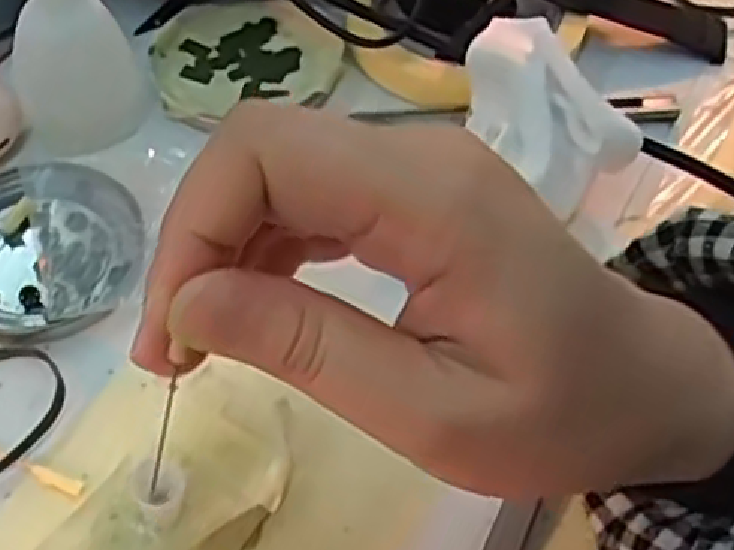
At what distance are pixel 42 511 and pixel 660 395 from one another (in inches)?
7.28

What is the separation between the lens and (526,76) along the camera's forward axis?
36.4cm

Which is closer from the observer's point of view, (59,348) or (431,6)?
(59,348)

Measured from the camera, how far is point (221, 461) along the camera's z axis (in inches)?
10.41

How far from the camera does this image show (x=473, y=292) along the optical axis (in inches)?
7.29

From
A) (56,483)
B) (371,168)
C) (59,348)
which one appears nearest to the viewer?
(371,168)

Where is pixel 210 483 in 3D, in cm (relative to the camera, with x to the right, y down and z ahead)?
(-4.3, 5.7, 26.2)

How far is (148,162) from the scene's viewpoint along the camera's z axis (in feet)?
1.208

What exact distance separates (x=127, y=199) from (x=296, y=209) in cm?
19.3

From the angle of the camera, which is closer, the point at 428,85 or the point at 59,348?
the point at 59,348

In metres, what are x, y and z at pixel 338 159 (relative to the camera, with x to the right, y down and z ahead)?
(-0.006, -0.021, 0.180)

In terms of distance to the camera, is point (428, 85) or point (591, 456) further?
point (428, 85)

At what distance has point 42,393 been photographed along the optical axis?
310mm

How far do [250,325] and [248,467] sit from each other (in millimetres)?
90

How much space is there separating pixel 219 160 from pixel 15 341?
0.585ft

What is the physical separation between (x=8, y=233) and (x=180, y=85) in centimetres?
10.0

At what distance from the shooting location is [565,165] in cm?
35.6

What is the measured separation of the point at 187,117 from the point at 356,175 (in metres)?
0.227

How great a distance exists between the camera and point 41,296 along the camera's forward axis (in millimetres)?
333

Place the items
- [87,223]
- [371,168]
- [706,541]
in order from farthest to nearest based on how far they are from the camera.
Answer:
[87,223] > [706,541] > [371,168]

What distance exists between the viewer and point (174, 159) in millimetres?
367

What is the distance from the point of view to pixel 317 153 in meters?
0.179

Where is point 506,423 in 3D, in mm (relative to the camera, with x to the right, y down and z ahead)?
(26, 29, 191)
